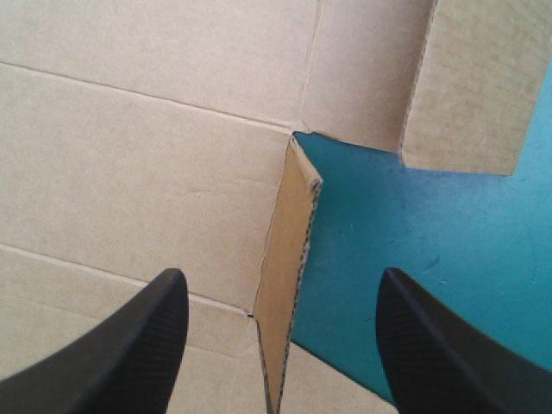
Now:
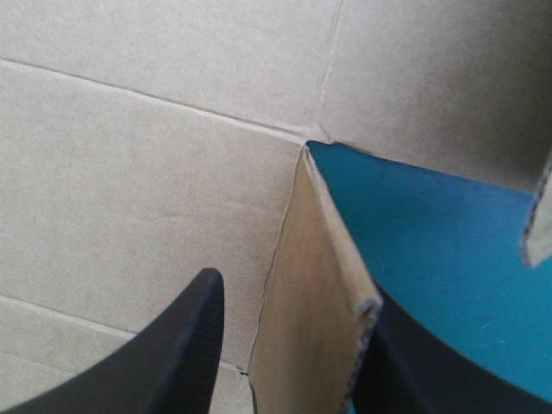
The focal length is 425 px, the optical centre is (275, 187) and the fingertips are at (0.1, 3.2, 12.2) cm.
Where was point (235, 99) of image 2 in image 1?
[243, 104]
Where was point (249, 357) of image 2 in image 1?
[254, 300]
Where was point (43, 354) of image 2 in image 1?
[93, 309]
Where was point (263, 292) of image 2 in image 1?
[264, 248]
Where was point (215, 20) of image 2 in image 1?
[229, 50]
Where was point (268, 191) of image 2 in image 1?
[267, 170]
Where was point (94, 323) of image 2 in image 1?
[135, 280]
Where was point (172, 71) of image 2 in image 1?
[199, 85]
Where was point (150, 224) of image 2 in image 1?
[181, 199]
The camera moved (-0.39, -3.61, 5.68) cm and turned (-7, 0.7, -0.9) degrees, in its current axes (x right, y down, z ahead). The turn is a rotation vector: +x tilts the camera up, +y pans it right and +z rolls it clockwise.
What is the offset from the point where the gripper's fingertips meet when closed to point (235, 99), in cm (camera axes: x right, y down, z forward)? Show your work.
Match in image 1: (243, 104)
Lens distortion: small
Corrected for the turn = (243, 104) rotated by (7, -0.7, 0.9) degrees = (238, 48)
Disparity in y = 48 - 99 = -51 px
Pixels from centre = 48 - 187 = -139 px
Depth = (focal length · move down - pixels from centre · move ahead) / disparity = (425 · (-3.61) - (-139) · 5.68) / (-51) = (-1534.25 - (-789.52)) / (-51) = -744.73 / (-51) = 14.6 cm
Right of the camera = (x - centre x) · depth / focal length = (235 - 275) · 14.6 / 425 = -1.4 cm
Down from the camera = (y - centre y) · depth / focal length = (99 - 187) · 14.6 / 425 = -3.0 cm
Offset = (right, down, depth) - fingertips = (-1.4, -3.0, 14.6) - (0.1, 3.2, 12.2) = (-1.5, -6.2, 2.4) cm
Between the fingers? no
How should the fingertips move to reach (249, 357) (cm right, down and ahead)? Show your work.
Match in image 1: (254, 300)
Lens distortion: small
Corrected for the turn = (254, 300) rotated by (7, -0.7, 0.9) degrees = (248, 246)
Disparity in y = 246 - 357 = -111 px
Pixels from centre = 246 - 187 = 59 px
Depth = (focal length · move down - pixels from centre · move ahead) / disparity = (425 · (-3.61) - 59 · 5.68) / (-111) = (-1534.25 - 335.12) / (-111) = -1869.37 / (-111) = 16.8 cm
Right of the camera = (x - centre x) · depth / focal length = (249 - 275) · 16.8 / 425 = -1.0 cm
Down from the camera = (y - centre y) · depth / focal length = (357 - 187) · 16.8 / 425 = 6.7 cm
Offset = (right, down, depth) - fingertips = (-1.0, 6.7, 16.8) - (0.1, 3.2, 12.2) = (-1.1, 3.5, 4.6) cm
Between the fingers? no
